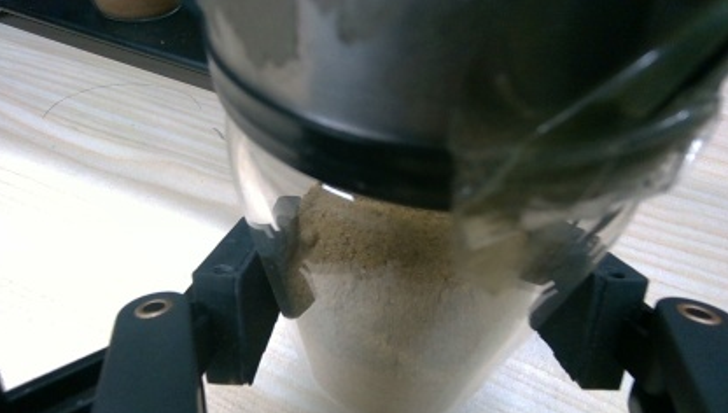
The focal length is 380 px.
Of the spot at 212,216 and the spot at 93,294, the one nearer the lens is the spot at 93,294.
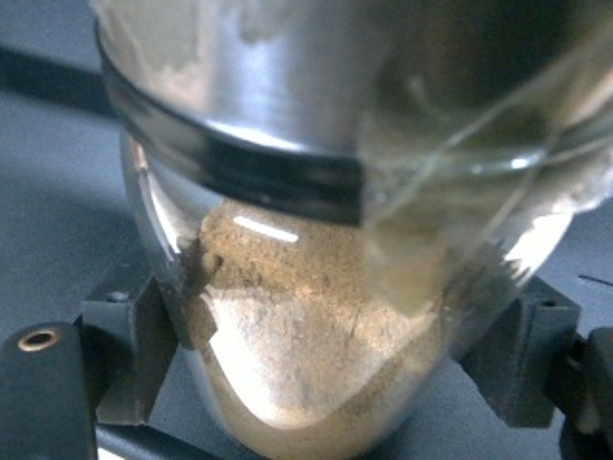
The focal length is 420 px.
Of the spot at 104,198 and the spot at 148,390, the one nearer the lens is the spot at 148,390.
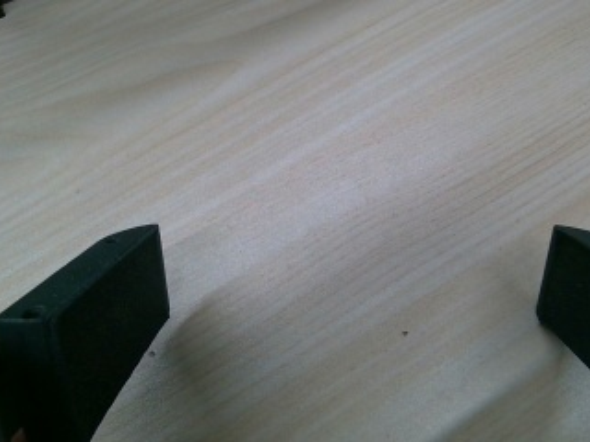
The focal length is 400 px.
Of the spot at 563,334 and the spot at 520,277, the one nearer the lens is the spot at 563,334.
